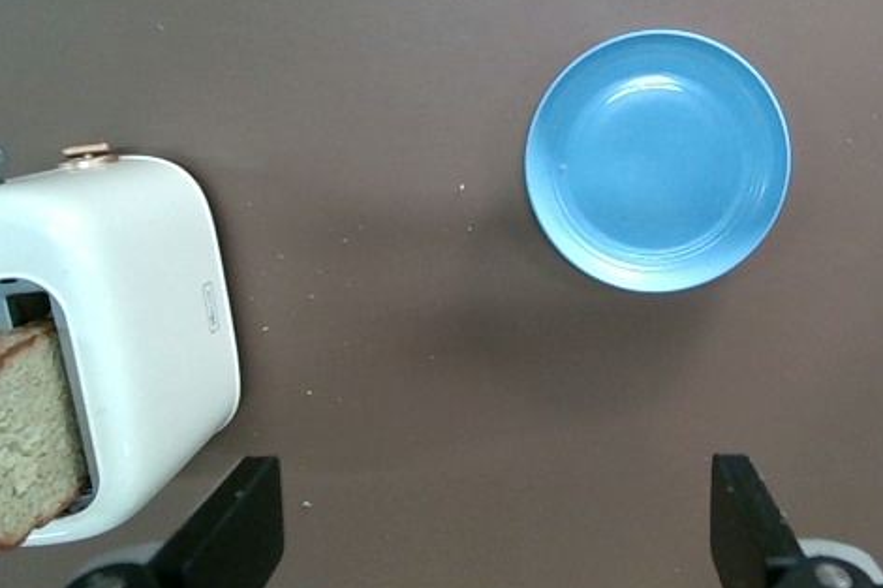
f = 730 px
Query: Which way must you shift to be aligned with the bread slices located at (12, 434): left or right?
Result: Left.
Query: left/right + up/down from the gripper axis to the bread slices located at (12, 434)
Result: 281 millimeters left / 90 millimeters down.
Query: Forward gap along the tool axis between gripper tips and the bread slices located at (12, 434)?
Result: 222 millimeters.
